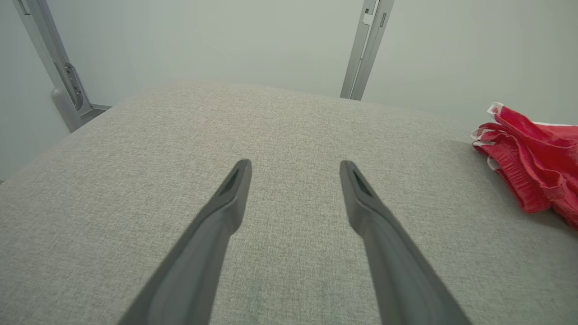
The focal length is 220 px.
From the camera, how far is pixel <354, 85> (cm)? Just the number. 71.3
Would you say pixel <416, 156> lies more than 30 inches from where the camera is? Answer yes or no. no
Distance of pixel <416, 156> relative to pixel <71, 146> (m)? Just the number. 0.432
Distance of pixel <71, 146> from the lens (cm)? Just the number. 25.6
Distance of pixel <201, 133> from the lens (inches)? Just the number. 11.0
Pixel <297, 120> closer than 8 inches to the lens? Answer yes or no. no
